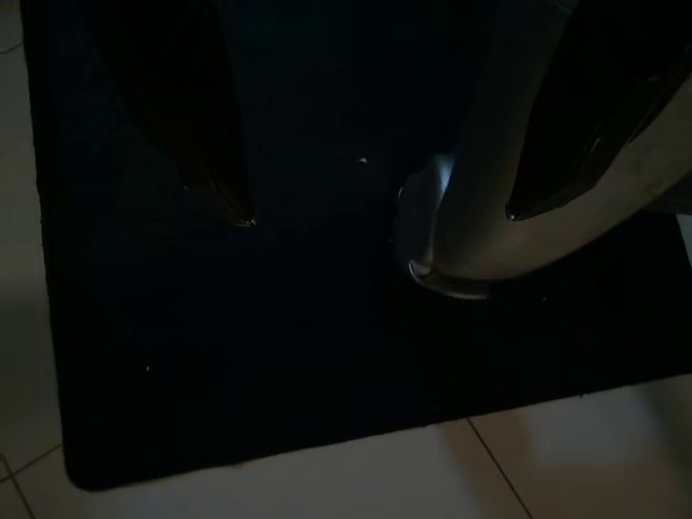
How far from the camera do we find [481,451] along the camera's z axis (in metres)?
0.615

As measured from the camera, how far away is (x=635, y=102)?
0.220 feet

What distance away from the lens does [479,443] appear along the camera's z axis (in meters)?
0.617

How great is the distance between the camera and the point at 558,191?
88 millimetres

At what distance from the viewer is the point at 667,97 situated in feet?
0.208

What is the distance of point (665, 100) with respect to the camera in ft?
0.210

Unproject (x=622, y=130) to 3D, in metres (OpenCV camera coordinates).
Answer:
(0.045, -0.023, 0.070)

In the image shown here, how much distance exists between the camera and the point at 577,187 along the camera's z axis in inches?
3.28

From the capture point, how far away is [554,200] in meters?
0.091

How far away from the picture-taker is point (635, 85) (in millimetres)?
67
